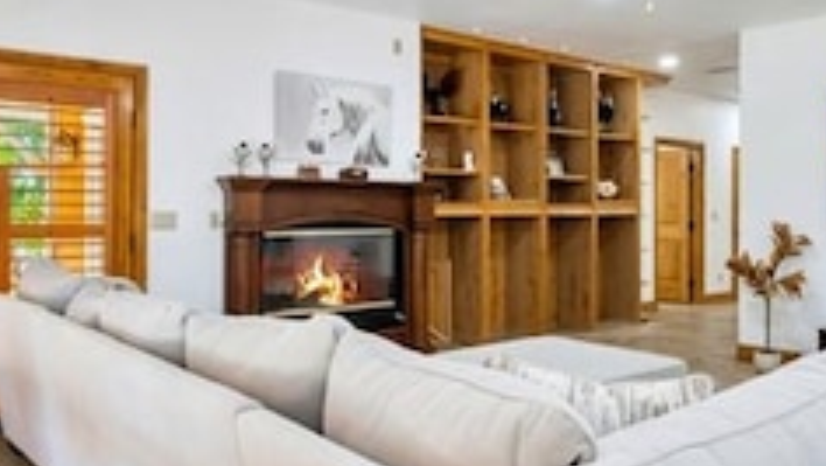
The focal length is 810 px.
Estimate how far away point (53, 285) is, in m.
3.19
